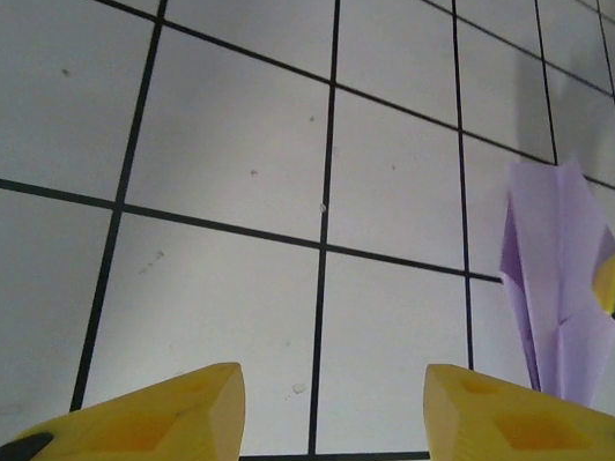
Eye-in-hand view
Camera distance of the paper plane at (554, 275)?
12.3 inches

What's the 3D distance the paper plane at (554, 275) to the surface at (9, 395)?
12.5 inches

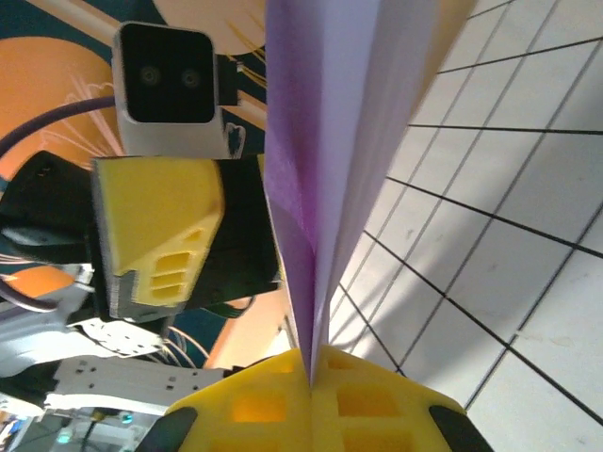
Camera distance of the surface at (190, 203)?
3.9 inches

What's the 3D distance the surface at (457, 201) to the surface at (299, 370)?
17.0 inches

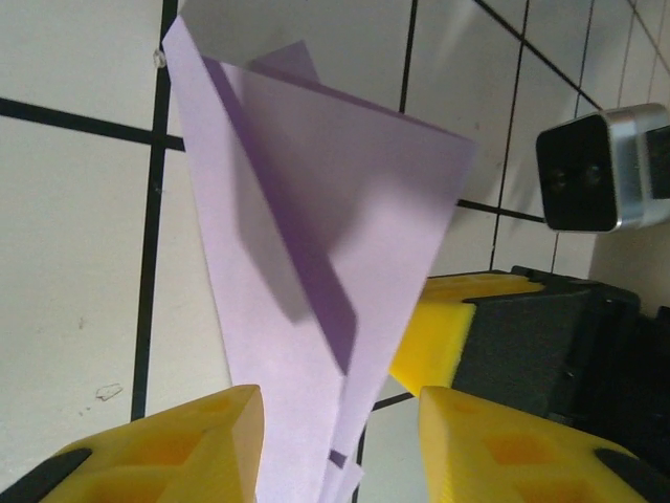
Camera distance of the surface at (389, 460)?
8.2 inches

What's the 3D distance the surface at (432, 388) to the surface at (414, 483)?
6.8 inches

